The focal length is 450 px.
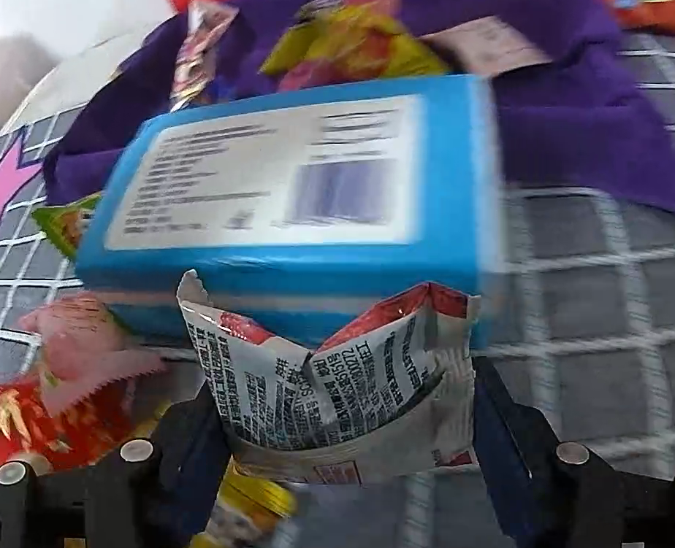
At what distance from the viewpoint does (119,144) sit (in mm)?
277

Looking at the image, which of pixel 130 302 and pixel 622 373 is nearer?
pixel 622 373

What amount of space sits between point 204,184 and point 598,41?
0.694ft

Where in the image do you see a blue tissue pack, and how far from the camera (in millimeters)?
[288, 205], 139 millimeters

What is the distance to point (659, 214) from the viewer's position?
16.3 centimetres

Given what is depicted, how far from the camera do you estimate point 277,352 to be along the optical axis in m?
0.09

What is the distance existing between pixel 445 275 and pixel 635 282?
0.312 ft

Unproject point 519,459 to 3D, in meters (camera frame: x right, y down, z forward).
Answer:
(0.034, 0.036, 0.076)

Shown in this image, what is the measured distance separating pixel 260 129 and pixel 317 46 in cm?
9.4

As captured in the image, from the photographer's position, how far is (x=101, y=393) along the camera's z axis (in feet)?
0.54

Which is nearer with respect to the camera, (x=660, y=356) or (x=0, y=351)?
(x=660, y=356)

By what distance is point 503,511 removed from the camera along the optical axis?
7.5 cm

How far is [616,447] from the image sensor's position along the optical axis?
122mm

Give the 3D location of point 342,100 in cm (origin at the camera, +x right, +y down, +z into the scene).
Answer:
(0.1, -6.5, 16.1)

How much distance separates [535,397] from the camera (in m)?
0.14

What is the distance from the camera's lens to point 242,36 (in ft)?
1.09

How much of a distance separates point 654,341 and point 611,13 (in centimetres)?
18.8

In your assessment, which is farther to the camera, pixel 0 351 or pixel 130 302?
pixel 0 351
